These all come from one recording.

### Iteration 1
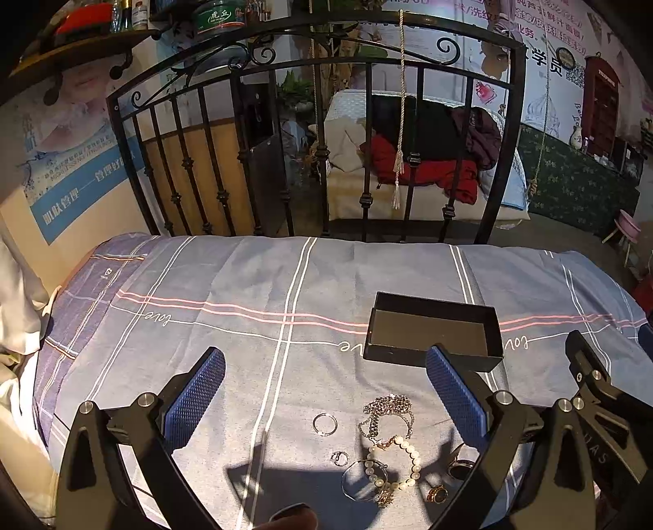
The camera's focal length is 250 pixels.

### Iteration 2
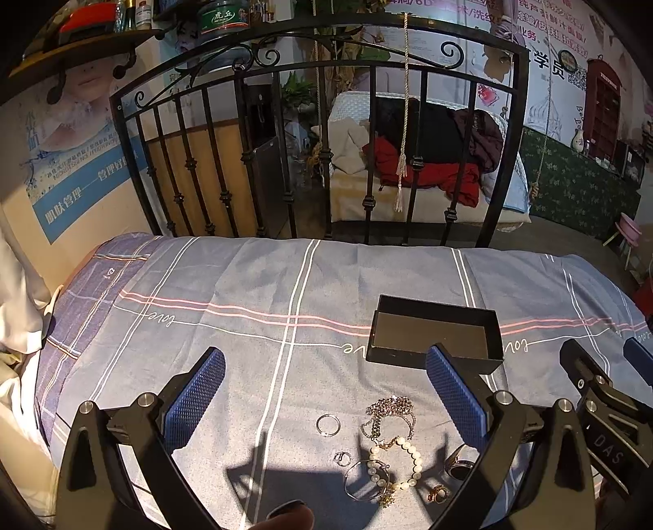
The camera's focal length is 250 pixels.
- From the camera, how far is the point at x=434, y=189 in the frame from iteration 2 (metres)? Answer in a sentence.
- By my estimate, the point at x=434, y=189 in the frame from iteration 2 is 1.054 m from the camera.
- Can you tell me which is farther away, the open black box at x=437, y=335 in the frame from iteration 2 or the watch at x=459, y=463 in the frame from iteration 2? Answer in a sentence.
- Of the open black box at x=437, y=335 in the frame from iteration 2 and the watch at x=459, y=463 in the frame from iteration 2, the more remote from the camera is the open black box.
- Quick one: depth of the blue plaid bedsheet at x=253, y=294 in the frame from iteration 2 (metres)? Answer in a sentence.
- The blue plaid bedsheet at x=253, y=294 in the frame from iteration 2 has a depth from the camera of 0.426 m.
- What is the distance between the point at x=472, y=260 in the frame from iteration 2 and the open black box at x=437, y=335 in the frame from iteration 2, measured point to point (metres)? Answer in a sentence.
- The vector from the point at x=472, y=260 in the frame from iteration 2 to the open black box at x=437, y=335 in the frame from iteration 2 has a length of 0.210 m.
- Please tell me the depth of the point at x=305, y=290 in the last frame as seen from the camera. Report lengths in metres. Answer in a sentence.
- The range from the camera to the point at x=305, y=290 in the last frame is 0.430 m.
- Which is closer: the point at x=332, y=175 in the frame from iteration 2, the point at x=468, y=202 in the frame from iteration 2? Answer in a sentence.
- For the point at x=332, y=175 in the frame from iteration 2 versus the point at x=468, y=202 in the frame from iteration 2, closer to the camera is the point at x=468, y=202 in the frame from iteration 2.
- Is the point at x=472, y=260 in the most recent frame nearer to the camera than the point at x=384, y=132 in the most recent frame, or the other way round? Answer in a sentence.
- When the point at x=384, y=132 in the most recent frame and the point at x=472, y=260 in the most recent frame are compared by distance to the camera, the closer is the point at x=472, y=260 in the most recent frame.
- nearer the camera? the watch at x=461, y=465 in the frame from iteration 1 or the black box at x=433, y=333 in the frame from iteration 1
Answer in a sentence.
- Of the watch at x=461, y=465 in the frame from iteration 1 and the black box at x=433, y=333 in the frame from iteration 1, the shallower in depth is the watch.
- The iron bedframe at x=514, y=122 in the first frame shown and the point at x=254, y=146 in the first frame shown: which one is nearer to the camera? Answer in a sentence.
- The iron bedframe at x=514, y=122 in the first frame shown and the point at x=254, y=146 in the first frame shown differ in depth, and the closer of them is the iron bedframe at x=514, y=122 in the first frame shown.
